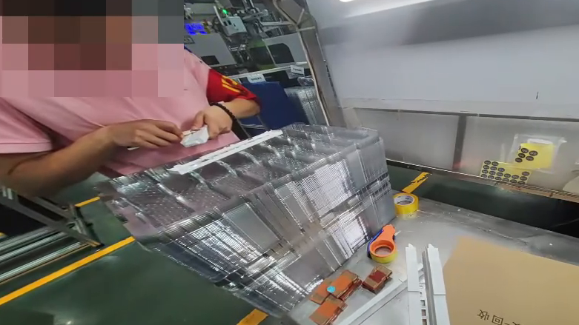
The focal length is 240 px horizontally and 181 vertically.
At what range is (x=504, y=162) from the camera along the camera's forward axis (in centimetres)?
51.2

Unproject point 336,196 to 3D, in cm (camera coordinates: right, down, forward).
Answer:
(10.7, 11.0, 58.7)

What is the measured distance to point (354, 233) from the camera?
0.920 metres

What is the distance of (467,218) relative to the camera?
2.157 feet

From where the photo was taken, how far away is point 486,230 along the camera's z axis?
582mm

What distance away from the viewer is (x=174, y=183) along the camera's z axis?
67.0 cm

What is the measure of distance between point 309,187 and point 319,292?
39.9 centimetres

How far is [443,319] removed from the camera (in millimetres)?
222

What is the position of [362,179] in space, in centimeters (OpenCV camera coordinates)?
(18.7, 5.6, 62.6)

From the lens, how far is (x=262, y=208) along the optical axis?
0.492 m

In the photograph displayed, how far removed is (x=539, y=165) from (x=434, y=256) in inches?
18.70

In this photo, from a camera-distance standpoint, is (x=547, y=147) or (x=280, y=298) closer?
(x=547, y=147)

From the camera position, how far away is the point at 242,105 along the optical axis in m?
0.899

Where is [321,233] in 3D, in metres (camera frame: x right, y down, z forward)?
(0.072, 0.241, 0.596)

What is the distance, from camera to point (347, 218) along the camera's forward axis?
636mm

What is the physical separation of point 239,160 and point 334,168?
302 mm

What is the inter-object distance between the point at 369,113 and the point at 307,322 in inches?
33.46

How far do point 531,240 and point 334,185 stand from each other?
66.6cm

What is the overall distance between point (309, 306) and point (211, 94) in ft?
2.898
